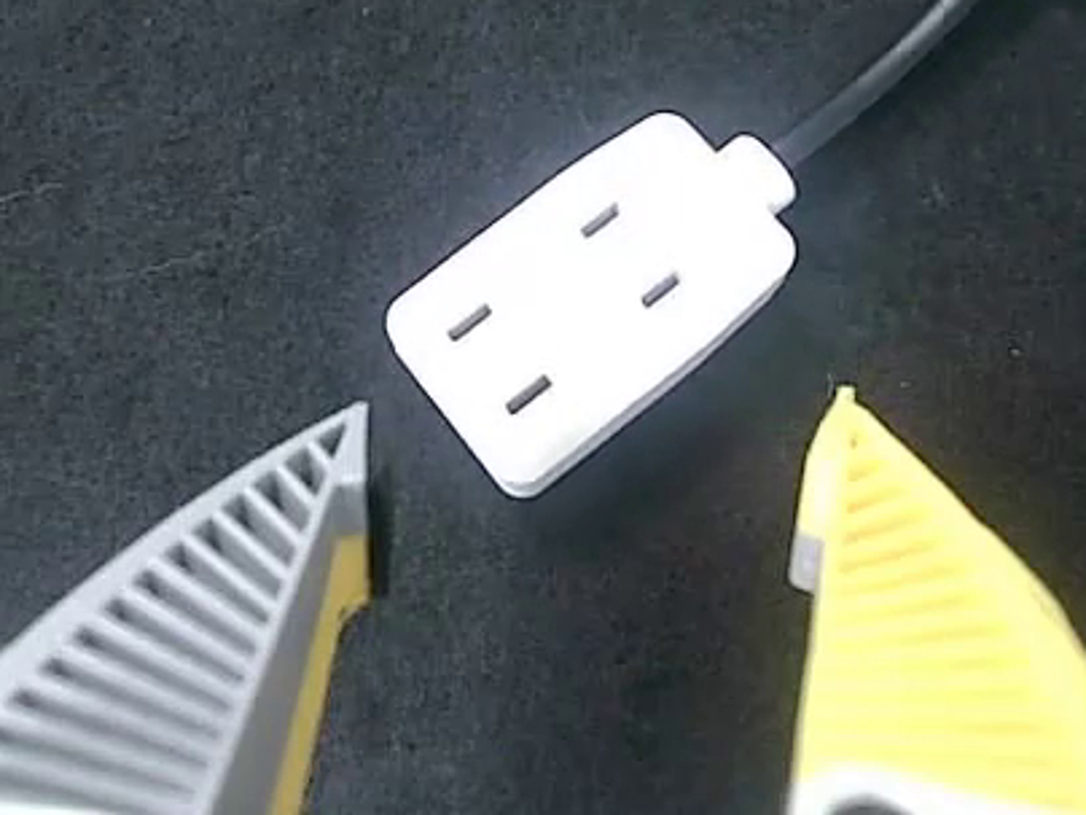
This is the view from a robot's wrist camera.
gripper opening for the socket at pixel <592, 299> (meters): 0.03
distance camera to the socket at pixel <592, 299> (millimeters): 156
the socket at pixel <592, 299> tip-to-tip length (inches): 2
